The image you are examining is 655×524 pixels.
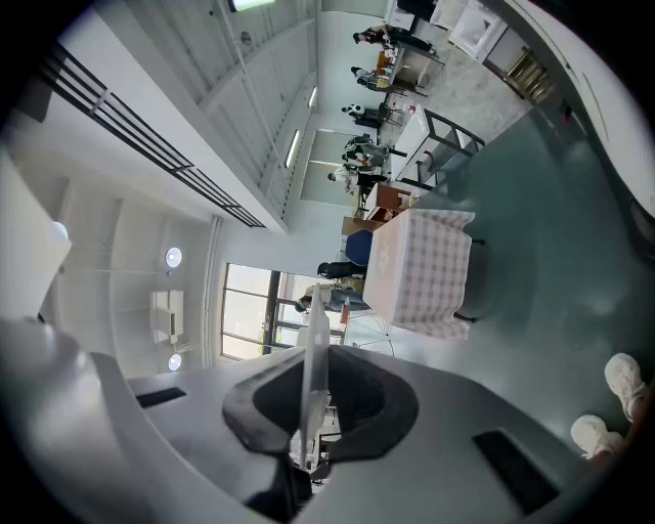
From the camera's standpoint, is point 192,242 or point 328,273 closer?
point 328,273

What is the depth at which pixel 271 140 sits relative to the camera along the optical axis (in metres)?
2.22

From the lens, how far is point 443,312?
716 millimetres

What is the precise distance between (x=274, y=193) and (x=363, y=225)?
2654 millimetres

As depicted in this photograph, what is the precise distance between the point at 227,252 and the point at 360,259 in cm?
448.0

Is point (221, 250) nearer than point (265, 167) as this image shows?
No

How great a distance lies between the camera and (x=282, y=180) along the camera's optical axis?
3833 mm

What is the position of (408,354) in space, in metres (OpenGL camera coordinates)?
(0.892, -0.965, -1.452)

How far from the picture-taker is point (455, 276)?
70.6 centimetres

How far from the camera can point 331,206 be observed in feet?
15.08

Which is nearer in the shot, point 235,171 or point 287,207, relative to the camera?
point 235,171

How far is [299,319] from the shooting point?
4.69 metres

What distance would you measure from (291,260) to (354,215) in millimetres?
2296

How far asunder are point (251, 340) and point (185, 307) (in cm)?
240.6

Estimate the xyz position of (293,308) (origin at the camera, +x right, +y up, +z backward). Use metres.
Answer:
(-1.083, -1.313, -4.709)

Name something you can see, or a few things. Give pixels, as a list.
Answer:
- plate (312, 343)

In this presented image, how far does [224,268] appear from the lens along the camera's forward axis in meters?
4.56

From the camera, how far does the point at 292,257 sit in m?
4.53
